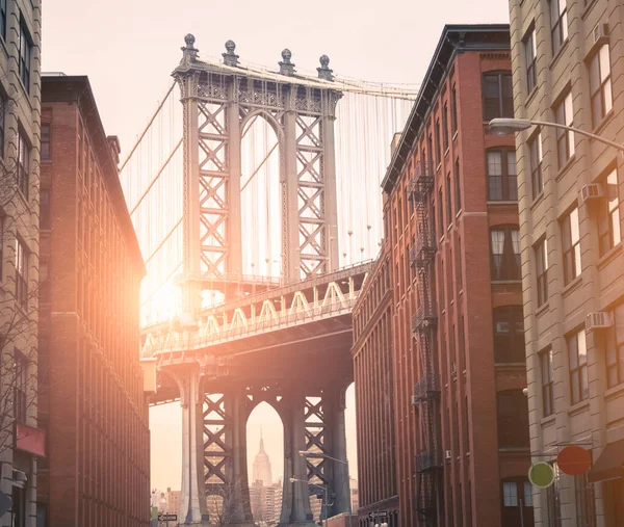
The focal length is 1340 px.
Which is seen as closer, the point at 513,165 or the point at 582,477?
the point at 582,477

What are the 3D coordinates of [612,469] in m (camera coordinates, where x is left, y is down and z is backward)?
(-6.78, 4.65, -30.20)

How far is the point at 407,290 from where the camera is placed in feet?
251

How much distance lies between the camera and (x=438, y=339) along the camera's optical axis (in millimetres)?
64750

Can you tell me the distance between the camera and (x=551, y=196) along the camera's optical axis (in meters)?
36.9

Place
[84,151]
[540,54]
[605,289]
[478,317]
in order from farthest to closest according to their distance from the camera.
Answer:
[84,151] → [478,317] → [540,54] → [605,289]

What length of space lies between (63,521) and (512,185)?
23896 millimetres

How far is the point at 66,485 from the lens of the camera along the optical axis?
58.0 m

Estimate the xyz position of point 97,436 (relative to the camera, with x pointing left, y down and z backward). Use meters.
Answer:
(11.22, 9.02, -69.88)

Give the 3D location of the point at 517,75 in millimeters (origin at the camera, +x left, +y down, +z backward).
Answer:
(-6384, -5851, -41562)

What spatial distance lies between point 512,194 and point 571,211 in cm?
2137

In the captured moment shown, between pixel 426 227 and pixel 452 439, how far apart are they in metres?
11.6

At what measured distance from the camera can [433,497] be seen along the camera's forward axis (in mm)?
67250

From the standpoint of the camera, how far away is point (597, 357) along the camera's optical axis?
107 ft

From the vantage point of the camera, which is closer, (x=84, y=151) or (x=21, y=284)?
(x=21, y=284)

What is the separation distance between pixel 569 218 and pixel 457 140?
22.7 m

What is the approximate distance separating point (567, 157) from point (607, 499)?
31.0 feet

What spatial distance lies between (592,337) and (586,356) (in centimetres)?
155

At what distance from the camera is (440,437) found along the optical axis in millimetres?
67062

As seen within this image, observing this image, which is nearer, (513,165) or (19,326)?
(19,326)

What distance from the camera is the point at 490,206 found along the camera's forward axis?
185 ft

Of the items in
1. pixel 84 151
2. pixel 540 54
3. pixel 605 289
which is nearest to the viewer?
pixel 605 289

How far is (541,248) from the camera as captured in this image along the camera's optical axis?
129 ft
